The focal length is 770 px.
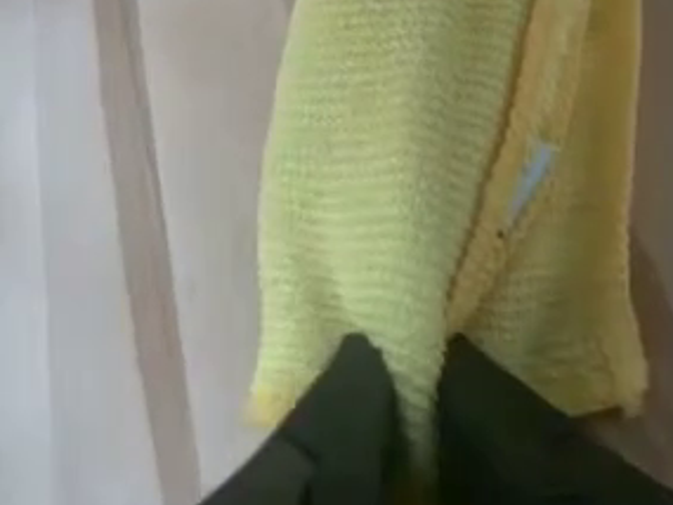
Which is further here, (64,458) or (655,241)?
(64,458)

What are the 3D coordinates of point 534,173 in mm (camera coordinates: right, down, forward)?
(28, -11, 109)

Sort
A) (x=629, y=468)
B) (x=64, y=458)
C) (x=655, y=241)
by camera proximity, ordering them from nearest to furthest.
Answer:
1. (x=629, y=468)
2. (x=655, y=241)
3. (x=64, y=458)

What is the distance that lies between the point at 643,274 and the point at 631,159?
0.64 inches

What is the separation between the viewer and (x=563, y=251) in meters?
0.11

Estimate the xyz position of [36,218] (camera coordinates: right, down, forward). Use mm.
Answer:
(-74, -9, 187)

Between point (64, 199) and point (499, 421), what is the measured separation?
0.14 metres

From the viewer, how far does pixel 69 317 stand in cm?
17.0

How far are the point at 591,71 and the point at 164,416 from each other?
0.10 m

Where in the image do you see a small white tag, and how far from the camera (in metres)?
(525, 187), 0.108 metres

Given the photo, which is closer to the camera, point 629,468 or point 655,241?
point 629,468

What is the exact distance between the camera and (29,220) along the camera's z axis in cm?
18.8

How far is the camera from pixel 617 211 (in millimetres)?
106

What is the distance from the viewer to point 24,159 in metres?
0.20

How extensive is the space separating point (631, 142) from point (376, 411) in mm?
56

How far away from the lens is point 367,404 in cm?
8.1

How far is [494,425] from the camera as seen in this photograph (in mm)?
75

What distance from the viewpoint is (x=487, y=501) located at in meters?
0.07
